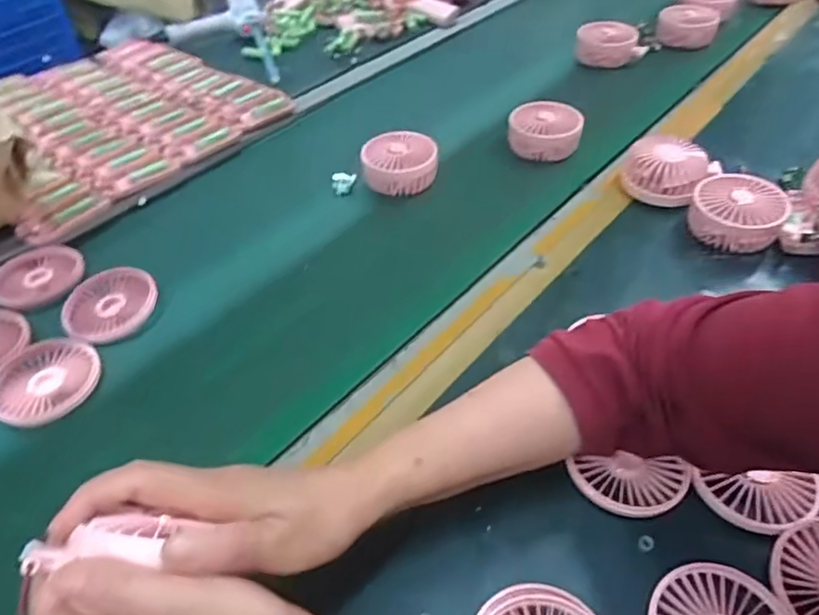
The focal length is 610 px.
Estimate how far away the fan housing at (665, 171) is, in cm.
67.1
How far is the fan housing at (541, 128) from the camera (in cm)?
75.5
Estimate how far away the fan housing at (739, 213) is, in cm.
62.5
